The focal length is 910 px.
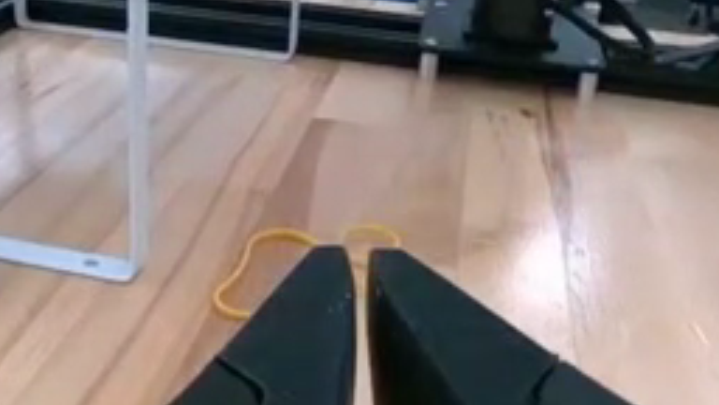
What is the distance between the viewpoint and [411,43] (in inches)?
25.33

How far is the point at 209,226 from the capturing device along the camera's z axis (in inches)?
16.34

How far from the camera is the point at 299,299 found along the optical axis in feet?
0.297

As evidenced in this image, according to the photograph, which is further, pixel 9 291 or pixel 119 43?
pixel 119 43

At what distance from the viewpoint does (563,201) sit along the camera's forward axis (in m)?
0.475

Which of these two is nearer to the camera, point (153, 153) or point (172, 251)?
point (172, 251)

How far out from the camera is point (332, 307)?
0.289ft

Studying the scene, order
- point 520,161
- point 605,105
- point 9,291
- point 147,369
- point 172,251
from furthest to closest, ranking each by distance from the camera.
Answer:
point 605,105, point 520,161, point 172,251, point 9,291, point 147,369

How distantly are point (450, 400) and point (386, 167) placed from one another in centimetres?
41.9

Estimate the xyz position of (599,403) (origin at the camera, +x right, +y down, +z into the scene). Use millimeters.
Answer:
(18, 15, 70)

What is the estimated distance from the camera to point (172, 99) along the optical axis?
55.3cm

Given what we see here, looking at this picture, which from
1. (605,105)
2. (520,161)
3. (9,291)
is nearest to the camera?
(9,291)

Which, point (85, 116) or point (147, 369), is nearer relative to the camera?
point (147, 369)

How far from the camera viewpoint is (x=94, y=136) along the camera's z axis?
1.621ft

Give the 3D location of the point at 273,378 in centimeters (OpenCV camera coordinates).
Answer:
(-0.7, 1.4, 7.3)

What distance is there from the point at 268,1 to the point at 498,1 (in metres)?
0.180

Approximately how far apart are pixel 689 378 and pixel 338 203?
17.5 cm

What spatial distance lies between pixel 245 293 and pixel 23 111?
23.0cm

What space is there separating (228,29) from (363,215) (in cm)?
27.1

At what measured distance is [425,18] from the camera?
67.0 cm

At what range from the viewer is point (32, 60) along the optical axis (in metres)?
0.594

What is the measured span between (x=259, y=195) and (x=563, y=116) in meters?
0.229

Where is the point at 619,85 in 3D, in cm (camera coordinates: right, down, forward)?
(17.5, -8.0, 63.2)
